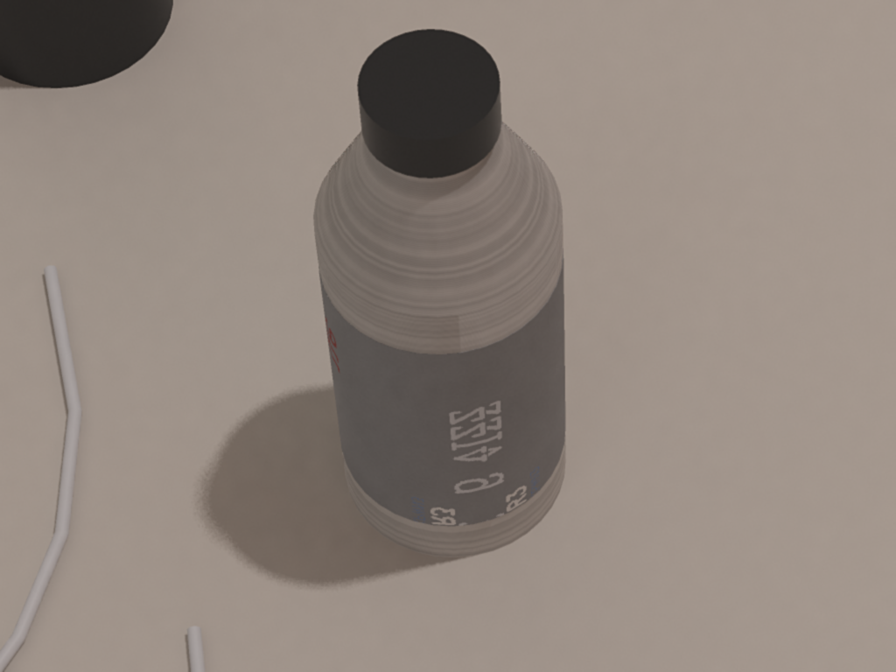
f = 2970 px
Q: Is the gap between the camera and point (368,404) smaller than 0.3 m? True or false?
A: false
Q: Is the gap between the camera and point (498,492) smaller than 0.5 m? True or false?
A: false
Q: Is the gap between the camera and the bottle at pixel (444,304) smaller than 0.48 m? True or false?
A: false
